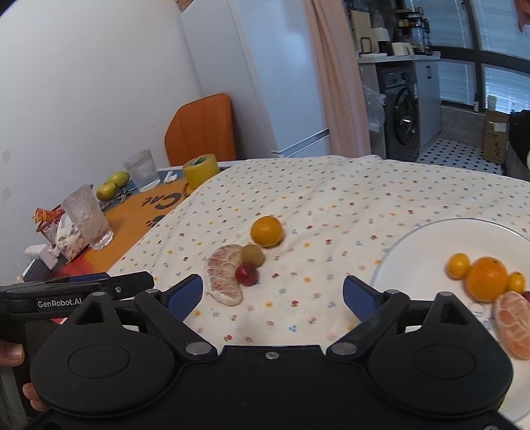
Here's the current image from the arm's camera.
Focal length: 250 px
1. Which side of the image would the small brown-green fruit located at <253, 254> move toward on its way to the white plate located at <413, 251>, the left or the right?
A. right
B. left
A
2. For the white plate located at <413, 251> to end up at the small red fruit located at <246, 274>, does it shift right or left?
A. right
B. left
B
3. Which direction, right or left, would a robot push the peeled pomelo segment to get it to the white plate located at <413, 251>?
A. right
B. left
A
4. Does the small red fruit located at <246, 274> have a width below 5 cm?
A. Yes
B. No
A
